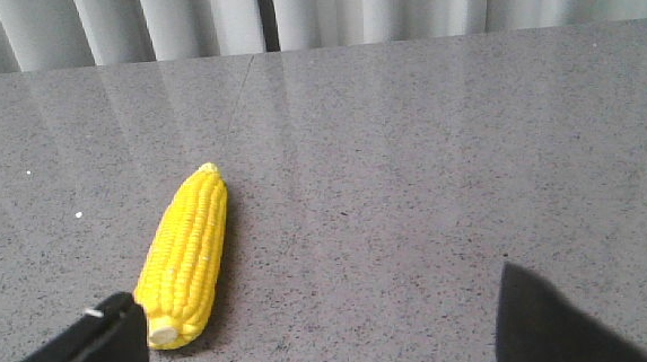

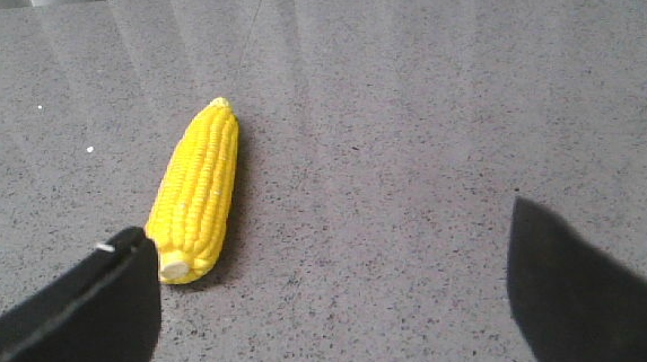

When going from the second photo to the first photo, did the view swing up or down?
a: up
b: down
a
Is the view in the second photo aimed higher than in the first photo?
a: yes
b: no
b
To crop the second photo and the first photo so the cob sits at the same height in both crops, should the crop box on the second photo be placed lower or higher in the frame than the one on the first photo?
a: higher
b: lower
a
